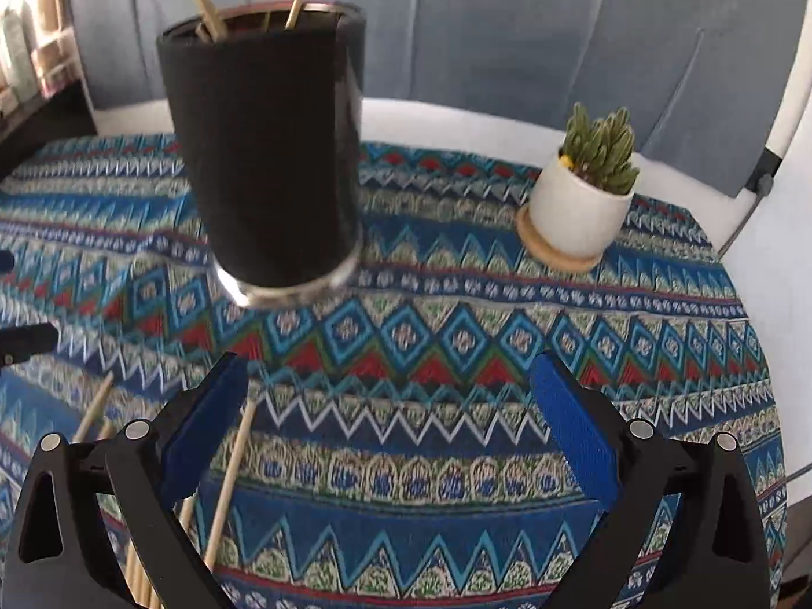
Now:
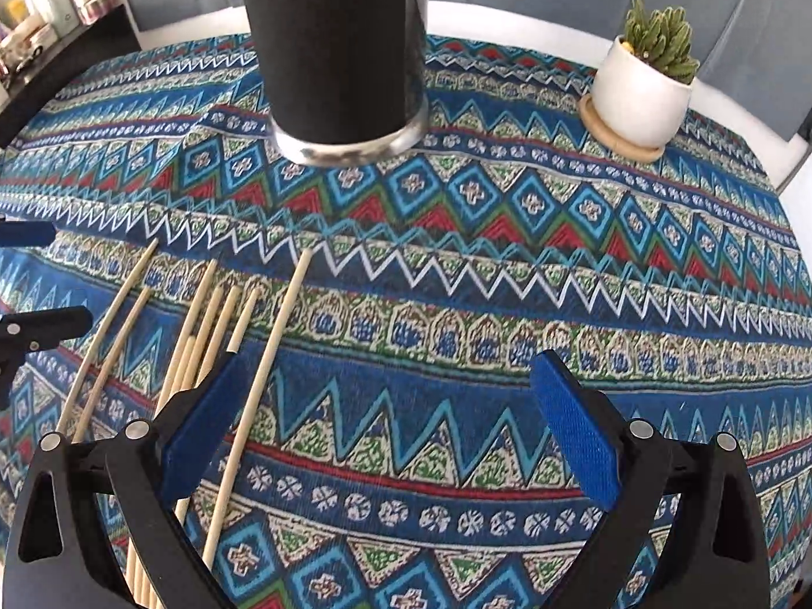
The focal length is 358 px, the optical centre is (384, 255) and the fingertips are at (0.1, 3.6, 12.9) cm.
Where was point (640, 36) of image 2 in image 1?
[579, 148]
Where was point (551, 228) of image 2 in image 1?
[480, 365]
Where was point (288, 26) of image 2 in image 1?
[223, 169]
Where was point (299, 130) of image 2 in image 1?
[238, 270]
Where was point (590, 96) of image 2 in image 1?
[527, 208]
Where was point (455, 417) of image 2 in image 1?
[392, 544]
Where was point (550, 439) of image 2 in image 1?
[480, 556]
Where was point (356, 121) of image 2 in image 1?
[291, 265]
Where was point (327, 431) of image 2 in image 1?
[282, 557]
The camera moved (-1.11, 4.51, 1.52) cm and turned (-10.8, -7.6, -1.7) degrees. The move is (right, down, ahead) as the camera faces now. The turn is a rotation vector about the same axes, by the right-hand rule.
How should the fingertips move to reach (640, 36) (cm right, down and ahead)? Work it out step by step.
Same point in image 1: (579, 148)
Lens distortion: too large to triangulate
Estimated depth ≈ 16.7 cm
Right of the camera ≈ 18.1 cm
Down from the camera ≈ -15.5 cm
From the fingertips = (right, down, depth) - fingertips = (18.1, -15.5, 16.7) - (0.1, 3.6, 12.9) = (18.0, -19.1, 3.8) cm
Is that point where the fingertips would close? no
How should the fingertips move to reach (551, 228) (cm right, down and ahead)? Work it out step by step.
Same point in image 1: (480, 365)
Lens distortion: too large to triangulate
Estimated depth ≈ 18.6 cm
Right of the camera ≈ 9.4 cm
Down from the camera ≈ -1.5 cm
From the fingertips = (right, down, depth) - fingertips = (9.4, -1.5, 18.6) - (0.1, 3.6, 12.9) = (9.3, -5.1, 5.7) cm
Is that point where the fingertips would close? no
